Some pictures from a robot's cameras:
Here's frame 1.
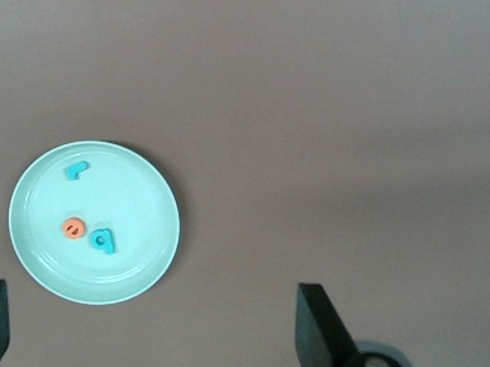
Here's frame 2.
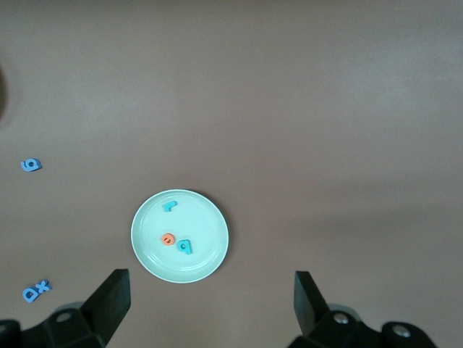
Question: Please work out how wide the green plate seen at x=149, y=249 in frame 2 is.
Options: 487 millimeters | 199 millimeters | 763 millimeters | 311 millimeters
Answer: 199 millimeters

